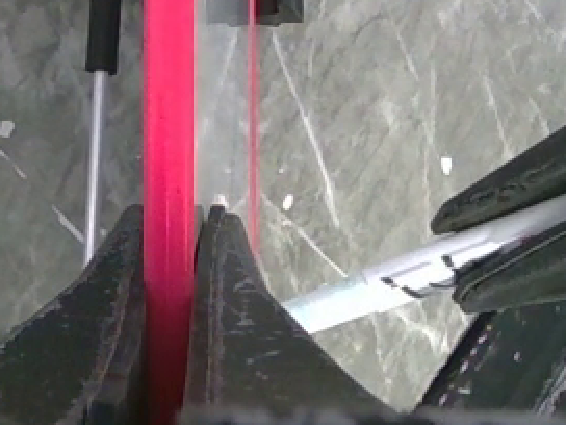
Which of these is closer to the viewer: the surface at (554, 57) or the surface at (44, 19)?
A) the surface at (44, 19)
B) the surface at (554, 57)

A

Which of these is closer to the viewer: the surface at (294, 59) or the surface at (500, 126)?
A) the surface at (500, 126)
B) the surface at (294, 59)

B

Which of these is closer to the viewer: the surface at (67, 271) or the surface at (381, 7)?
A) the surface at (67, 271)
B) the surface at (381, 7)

A

